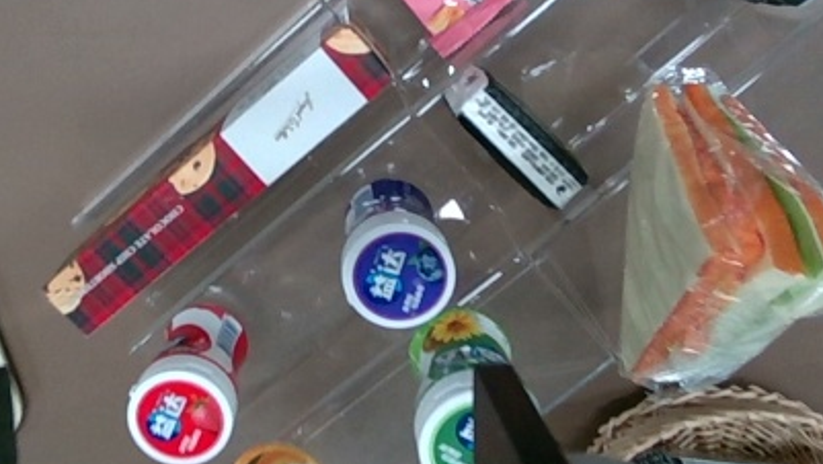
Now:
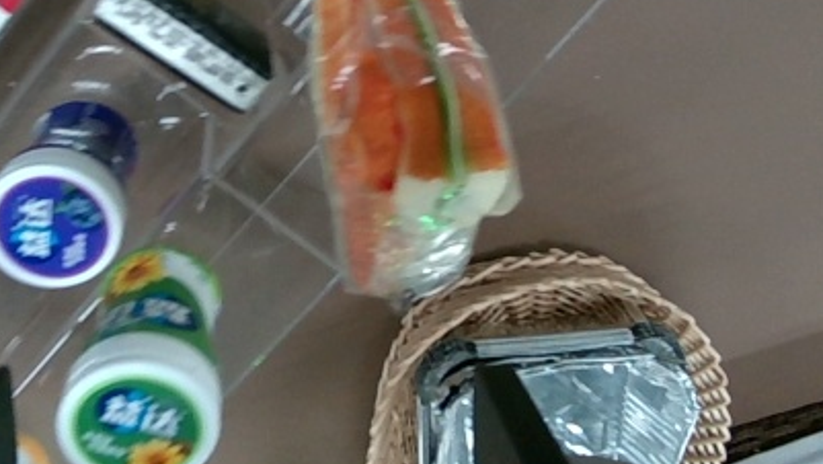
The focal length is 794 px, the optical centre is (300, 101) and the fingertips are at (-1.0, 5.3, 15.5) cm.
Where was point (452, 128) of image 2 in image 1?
[808, 238]
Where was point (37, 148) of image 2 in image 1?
[394, 210]
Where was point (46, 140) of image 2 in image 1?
[392, 205]
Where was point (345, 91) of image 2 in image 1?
[706, 197]
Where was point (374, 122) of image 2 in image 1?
[737, 224]
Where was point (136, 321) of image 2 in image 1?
[479, 362]
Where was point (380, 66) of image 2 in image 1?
[730, 184]
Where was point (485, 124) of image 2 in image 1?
out of view
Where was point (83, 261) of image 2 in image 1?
[416, 309]
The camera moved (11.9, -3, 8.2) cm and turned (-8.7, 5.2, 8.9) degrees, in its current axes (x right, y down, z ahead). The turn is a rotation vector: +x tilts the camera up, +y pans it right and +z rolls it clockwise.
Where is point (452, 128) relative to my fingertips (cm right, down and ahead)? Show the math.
In image 1: (808, 238)
Lens distortion: small
Without the rotation = (808, 238) rotated by (8.7, -5.2, -8.9) degrees = (714, 43)
Parallax in x = 714 − 452 = 262 px
Pixels from centre = 714 − 300 = 414 px
Depth = (focal length × move right − pixels from centre × move ahead) ÷ parallax = (794 × 11.9 − 414 × 8.2) ÷ 262 = (9448.6 − 3394.8) ÷ 262 = 6053.8 ÷ 262 = 23.1 cm
Right of the camera = (x − centre x) × depth ÷ focal length = (452 − 300) × 23.1 ÷ 794 = 4.4 cm
Down from the camera = (y − centre y) × depth ÷ focal length = (128 − 101) × 23.1 ÷ 794 = 0.8 cm
Offset = (right, down, depth) − fingertips = (4.4, 0.8, 23.1) − (-1.0, 5.3, 15.5) = (5.4, -4.5, 7.6) cm
Between the fingers? no
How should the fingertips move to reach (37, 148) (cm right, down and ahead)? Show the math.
In image 1: (394, 210)
Lens distortion: small
Without the rotation = (394, 210) rotated by (8.7, -5.2, -8.9) degrees = (327, 79)
Parallax in x = 327 − 37 = 290 px
Pixels from centre = 327 − 300 = 27 px
Depth = (focal length × move right − pixels from centre × move ahead) ÷ parallax = (794 × 11.9 − 27 × 8.2) ÷ 290 = (9448.6 − 221.4) ÷ 290 = 9227.2 ÷ 290 = 31.8 cm
Right of the camera = (x − centre x) × depth ÷ focal length = (37 − 300) × 31.8 ÷ 794 = -10.5 cm
Down from the camera = (y − centre y) × depth ÷ focal length = (148 − 101) × 31.8 ÷ 794 = 1.9 cm
Offset = (right, down, depth) − fingertips = (-10.5, 1.9, 31.8) − (-1.0, 5.3, 15.5) = (-9.5, -3.4, 16.3) cm
Between the fingers? no
